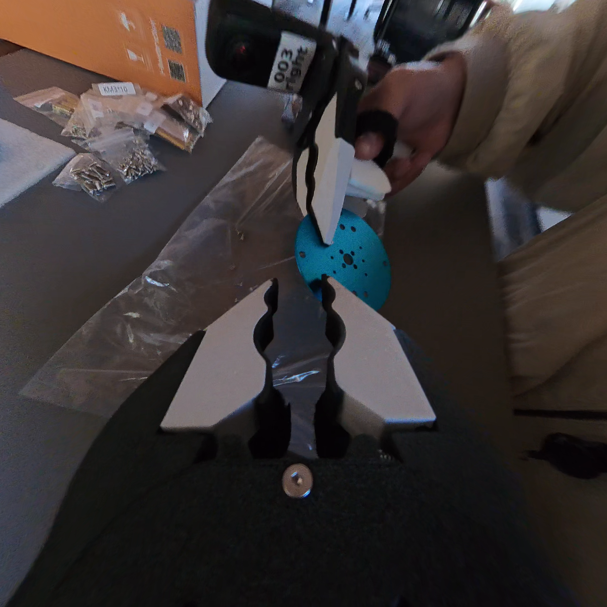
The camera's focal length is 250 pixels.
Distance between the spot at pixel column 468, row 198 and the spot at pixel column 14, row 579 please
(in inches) 20.5
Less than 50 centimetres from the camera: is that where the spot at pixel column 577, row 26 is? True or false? True.
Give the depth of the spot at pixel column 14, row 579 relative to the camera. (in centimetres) 11.3
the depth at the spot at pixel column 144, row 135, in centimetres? 24.6
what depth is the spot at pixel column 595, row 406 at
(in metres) 0.191
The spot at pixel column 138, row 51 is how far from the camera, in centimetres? 25.5
